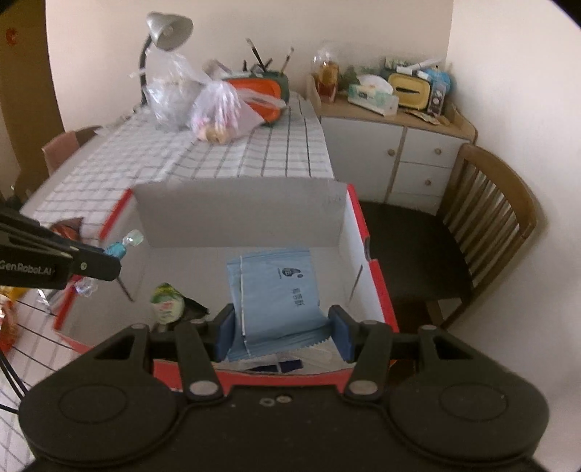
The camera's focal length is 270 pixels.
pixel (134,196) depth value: 30.3cm
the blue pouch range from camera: 13.6cm
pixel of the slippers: can't see any slippers
